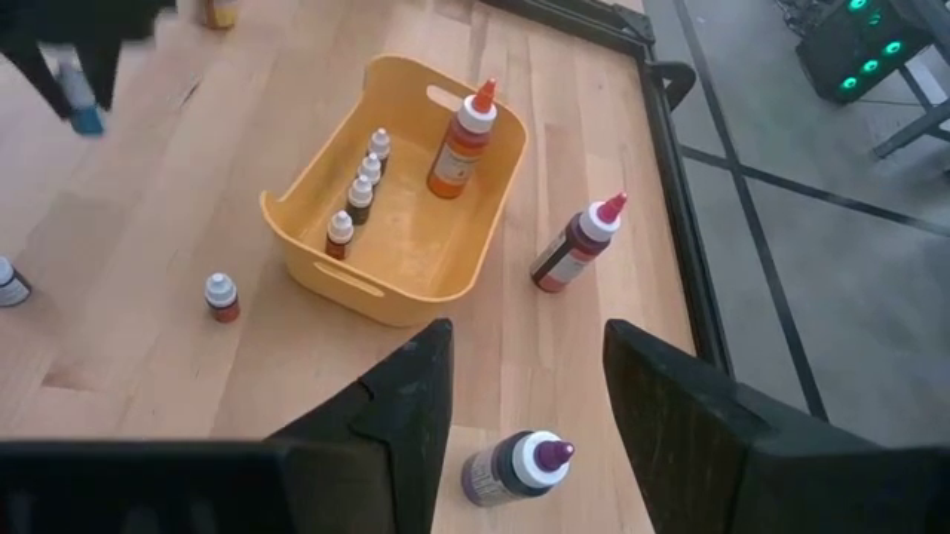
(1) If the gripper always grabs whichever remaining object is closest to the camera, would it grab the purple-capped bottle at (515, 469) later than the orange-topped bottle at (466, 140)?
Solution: no
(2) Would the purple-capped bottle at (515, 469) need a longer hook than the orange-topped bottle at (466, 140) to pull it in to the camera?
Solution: no
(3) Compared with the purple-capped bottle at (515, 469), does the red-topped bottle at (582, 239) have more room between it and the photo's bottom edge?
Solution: yes
